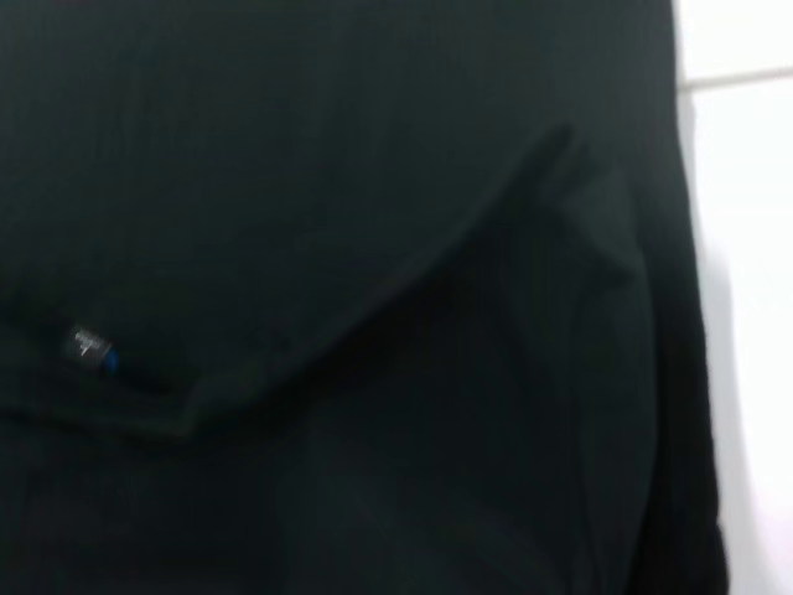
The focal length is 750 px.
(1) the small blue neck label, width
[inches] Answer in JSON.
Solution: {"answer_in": 0.5}
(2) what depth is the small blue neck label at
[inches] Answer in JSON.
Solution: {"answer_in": 12.7}
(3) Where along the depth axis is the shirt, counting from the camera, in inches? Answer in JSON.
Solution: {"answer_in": 12.7}
